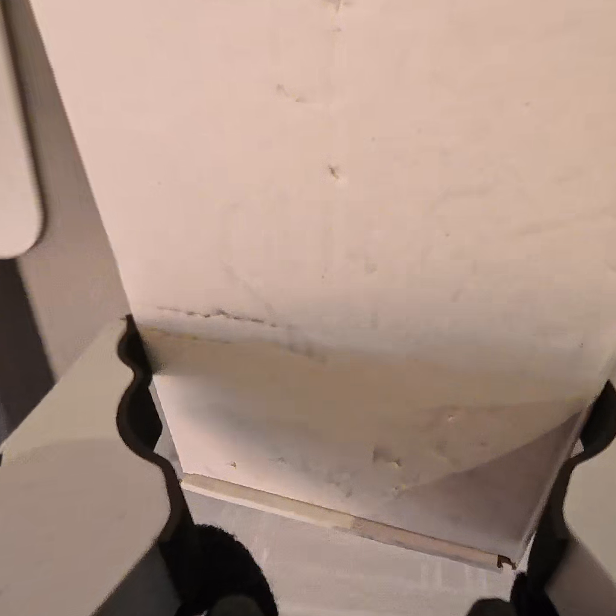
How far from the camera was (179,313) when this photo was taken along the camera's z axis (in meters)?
0.11

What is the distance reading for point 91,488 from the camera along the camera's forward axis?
78mm

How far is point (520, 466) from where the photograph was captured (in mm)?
98

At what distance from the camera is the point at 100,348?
0.373 feet

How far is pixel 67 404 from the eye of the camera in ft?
0.32

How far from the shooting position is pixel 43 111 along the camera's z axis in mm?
260

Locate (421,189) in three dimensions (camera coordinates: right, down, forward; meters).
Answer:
(0.018, -0.018, 0.076)

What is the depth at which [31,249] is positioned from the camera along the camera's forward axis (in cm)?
29.3

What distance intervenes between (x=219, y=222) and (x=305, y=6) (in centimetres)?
3.7

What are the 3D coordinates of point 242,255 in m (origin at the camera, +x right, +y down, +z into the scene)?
(-0.012, -0.009, 0.094)

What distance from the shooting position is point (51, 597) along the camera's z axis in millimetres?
62

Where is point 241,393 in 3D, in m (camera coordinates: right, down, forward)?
(-0.015, 0.020, 0.115)

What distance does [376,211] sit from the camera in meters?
0.08

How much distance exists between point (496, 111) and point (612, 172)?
1.8 centimetres
